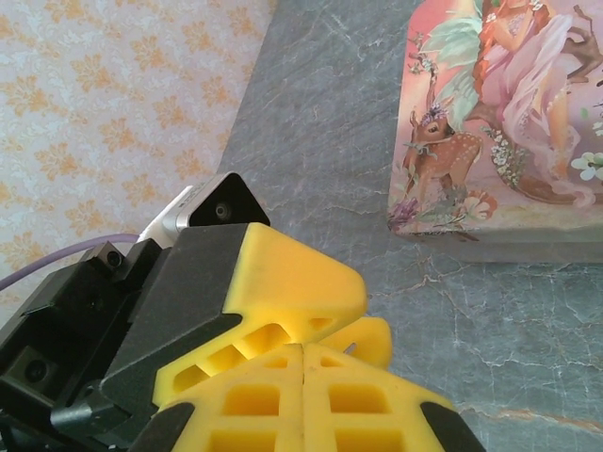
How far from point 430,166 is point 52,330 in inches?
7.80

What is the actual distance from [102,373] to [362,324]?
0.080 metres

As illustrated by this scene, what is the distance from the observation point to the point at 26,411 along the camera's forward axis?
0.326 ft

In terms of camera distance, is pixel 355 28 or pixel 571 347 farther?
pixel 355 28

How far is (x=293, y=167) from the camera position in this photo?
1.557 feet

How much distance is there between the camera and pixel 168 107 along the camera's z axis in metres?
0.629

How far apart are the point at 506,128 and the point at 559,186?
43 mm

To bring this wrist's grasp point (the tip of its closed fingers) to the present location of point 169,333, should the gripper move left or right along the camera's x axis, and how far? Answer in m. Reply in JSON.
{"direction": "left", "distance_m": 0.034}

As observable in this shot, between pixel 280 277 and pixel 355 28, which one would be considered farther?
pixel 355 28

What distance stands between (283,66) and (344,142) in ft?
0.772

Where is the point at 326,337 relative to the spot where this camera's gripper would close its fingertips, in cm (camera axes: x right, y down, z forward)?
(0.6, -0.2, 1.3)

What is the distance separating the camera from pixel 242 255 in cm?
10.3

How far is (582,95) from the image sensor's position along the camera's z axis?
17.1 centimetres

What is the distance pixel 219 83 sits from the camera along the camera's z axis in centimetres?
67.8

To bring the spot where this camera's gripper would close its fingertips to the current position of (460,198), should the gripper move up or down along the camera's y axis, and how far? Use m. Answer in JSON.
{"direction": "up", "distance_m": 0.049}

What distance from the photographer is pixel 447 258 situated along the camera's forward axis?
11.30 inches

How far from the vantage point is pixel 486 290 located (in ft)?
0.850

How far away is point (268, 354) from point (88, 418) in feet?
0.167

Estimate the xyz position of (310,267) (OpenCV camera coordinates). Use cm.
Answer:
(0.1, 1.3, 10.4)

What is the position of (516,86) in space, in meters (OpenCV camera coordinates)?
(0.113, -0.073, 0.195)

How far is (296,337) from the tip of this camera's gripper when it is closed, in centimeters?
0.7

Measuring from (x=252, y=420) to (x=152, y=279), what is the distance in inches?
3.35

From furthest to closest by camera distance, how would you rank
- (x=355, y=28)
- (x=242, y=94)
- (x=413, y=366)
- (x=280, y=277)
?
(x=242, y=94) > (x=355, y=28) > (x=413, y=366) > (x=280, y=277)

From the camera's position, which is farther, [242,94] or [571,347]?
[242,94]

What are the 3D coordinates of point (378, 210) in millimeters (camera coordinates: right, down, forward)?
(70, -12, 352)

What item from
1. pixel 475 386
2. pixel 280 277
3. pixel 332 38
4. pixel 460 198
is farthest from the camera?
pixel 332 38

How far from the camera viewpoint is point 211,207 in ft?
0.562
